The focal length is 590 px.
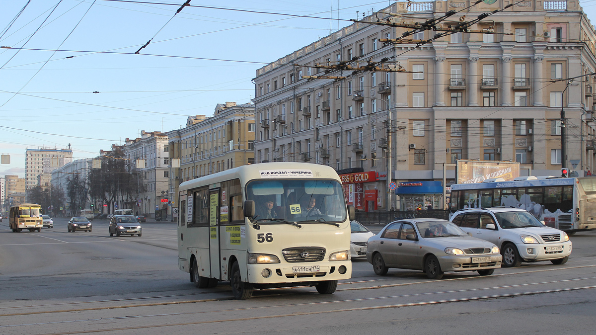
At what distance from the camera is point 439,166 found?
53719mm

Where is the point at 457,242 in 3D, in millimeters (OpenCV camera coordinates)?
(3516, 1646, 12914)

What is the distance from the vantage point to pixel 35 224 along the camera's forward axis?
2159 inches

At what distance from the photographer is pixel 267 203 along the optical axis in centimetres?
1012

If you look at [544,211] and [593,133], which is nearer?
[544,211]

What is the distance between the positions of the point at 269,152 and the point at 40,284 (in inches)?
2385

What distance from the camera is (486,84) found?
5353 cm

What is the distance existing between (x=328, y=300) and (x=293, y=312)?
1.38 m

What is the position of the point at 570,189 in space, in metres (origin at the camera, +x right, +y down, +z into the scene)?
(12.60, 1.02, 27.12)

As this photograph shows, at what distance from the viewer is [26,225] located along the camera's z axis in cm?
5422

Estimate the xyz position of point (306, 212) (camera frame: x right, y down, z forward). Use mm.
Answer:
(142, 781, 10188)

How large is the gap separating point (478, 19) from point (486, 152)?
42076 millimetres

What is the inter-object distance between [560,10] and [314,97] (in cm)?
2595

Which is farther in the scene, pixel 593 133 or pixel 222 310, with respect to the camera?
pixel 593 133

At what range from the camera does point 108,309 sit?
9859 mm

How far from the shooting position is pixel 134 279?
601 inches

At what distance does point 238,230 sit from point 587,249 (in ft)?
50.6

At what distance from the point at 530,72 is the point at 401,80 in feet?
38.5

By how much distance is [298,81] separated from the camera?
6644 cm

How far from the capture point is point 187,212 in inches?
518

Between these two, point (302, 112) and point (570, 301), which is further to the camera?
point (302, 112)

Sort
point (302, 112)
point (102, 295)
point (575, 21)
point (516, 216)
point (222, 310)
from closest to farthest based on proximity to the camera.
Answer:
point (222, 310) → point (102, 295) → point (516, 216) → point (575, 21) → point (302, 112)

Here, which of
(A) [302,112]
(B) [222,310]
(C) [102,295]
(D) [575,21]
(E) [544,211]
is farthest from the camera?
(A) [302,112]
